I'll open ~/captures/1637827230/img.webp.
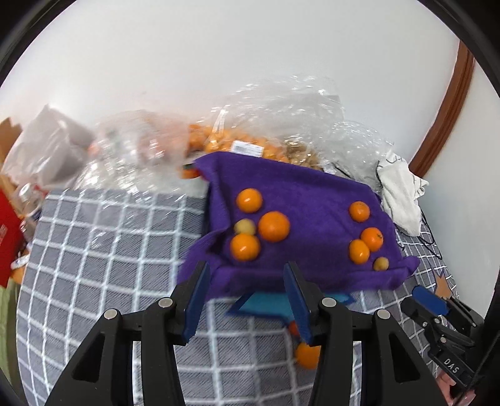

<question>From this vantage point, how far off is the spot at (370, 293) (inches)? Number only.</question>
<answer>9.1</answer>
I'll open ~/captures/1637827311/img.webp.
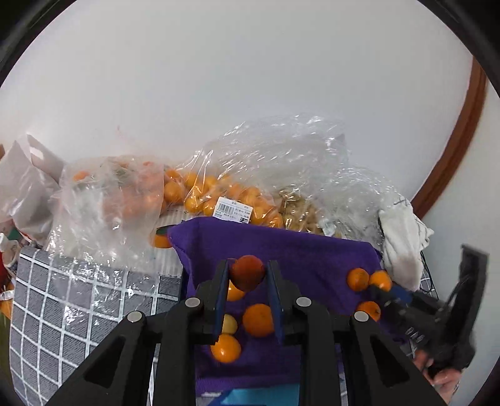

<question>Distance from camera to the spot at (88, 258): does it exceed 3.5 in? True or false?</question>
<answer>true</answer>
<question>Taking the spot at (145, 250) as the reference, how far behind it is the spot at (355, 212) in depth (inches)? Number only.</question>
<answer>6.0</answer>
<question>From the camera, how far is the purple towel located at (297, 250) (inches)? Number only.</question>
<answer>11.6</answer>
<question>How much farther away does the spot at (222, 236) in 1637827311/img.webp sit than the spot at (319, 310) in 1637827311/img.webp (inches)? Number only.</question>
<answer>7.5</answer>
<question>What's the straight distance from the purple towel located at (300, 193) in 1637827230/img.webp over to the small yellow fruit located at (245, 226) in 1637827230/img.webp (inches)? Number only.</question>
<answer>5.8</answer>
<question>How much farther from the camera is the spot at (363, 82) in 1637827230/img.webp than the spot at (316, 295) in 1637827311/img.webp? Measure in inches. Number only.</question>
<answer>2.5</answer>
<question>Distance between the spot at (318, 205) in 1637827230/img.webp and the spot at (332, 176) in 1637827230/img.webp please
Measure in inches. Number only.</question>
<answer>2.9</answer>
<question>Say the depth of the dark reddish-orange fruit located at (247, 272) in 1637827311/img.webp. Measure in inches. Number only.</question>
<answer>4.4</answer>
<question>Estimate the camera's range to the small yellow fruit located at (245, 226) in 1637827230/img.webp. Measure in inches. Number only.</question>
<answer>9.2</answer>
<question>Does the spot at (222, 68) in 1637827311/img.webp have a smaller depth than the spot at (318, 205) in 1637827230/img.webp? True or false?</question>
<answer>true</answer>
